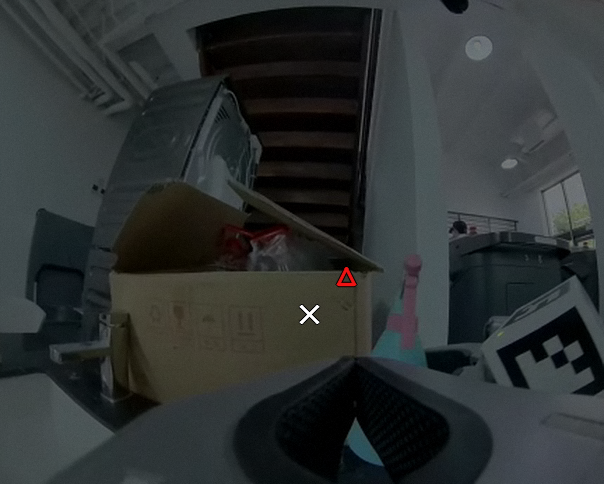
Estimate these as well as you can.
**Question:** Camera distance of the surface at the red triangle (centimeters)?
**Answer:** 26.3

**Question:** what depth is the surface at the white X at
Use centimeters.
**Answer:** 26.9

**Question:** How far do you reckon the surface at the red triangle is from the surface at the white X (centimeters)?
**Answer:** 7.0

